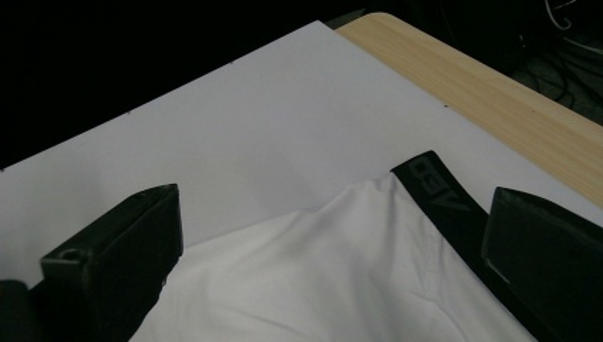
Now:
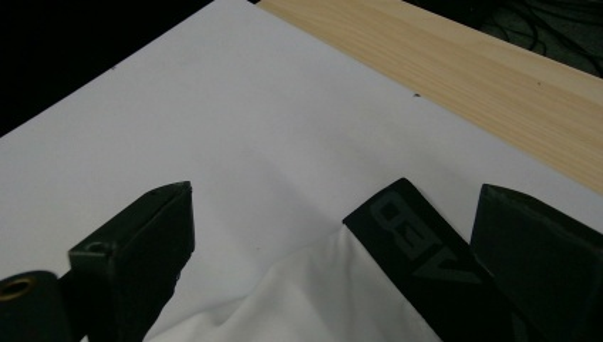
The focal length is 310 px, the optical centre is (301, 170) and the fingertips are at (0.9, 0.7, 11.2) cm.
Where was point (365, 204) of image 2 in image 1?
[407, 162]
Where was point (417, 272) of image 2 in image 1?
[434, 202]
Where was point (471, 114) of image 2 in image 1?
[482, 125]
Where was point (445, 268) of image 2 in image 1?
[451, 201]
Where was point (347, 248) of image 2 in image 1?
[393, 184]
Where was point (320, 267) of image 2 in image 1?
[376, 191]
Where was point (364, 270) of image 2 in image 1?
[402, 197]
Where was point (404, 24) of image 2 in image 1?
[442, 59]
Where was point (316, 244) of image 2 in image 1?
[373, 180]
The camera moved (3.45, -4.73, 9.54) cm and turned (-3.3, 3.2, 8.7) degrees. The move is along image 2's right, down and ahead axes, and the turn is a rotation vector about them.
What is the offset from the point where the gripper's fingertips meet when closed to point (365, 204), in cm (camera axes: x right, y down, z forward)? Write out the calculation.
Same point in image 1: (407, 162)
Lens distortion: small
With the camera's turn undone = (407, 162) rotated by (3.3, -3.2, -8.7) degrees = (385, 130)
Parallax in y = 130 − 204 = -74 px
Pixels from centre = 130 − 170 = -40 px
Depth = (focal length × move down − pixels from centre × move ahead) ÷ parallax = (310 × (-4.73) − (-40) × 9.54) ÷ (-74) = (-1466.3 − (-381.6)) ÷ (-74) = -1084.7 ÷ (-74) = 14.7 cm
Right of the camera = (x − centre x) × depth ÷ focal length = (365 − 301) × 14.7 ÷ 310 = 3.0 cm
Down from the camera = (y − centre y) × depth ÷ focal length = (204 − 170) × 14.7 ÷ 310 = 1.6 cm
Offset = (right, down, depth) − fingertips = (3.0, 1.6, 14.7) − (0.9, 0.7, 11.2) = (2.1, 0.9, 3.5) cm
Between the fingers? no
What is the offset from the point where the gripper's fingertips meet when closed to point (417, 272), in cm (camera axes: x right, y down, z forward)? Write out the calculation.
Same point in image 1: (434, 202)
Lens distortion: small
With the camera's turn undone = (434, 202) rotated by (3.3, -3.2, -8.7) degrees = (416, 165)
Parallax in y = 165 − 272 = -107 px
Pixels from centre = 165 − 170 = -5 px
Depth = (focal length × move down − pixels from centre × move ahead) ÷ parallax = (310 × (-4.73) − (-5) × 9.54) ÷ (-107) = (-1466.3 − (-47.7)) ÷ (-107) = -1418.6 ÷ (-107) = 13.3 cm
Right of the camera = (x − centre x) × depth ÷ focal length = (417 − 301) × 13.3 ÷ 310 = 5.0 cm
Down from the camera = (y − centre y) × depth ÷ focal length = (272 − 170) × 13.3 ÷ 310 = 4.4 cm
Offset = (right, down, depth) − fingertips = (5.0, 4.4, 13.3) − (0.9, 0.7, 11.2) = (4.1, 3.7, 2.1) cm
Between the fingers? no
